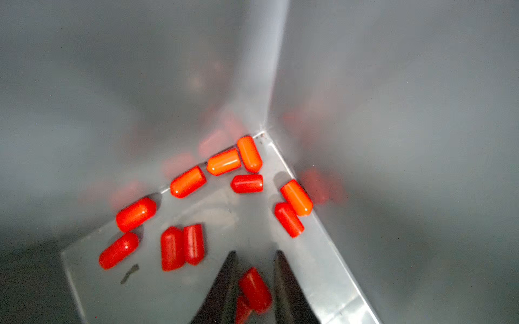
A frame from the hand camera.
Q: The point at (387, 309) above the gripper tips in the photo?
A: No.
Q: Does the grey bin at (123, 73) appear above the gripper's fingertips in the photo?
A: Yes.
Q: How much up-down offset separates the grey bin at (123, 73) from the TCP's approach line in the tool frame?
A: 86 millimeters up.
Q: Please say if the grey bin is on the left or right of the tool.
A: Left.
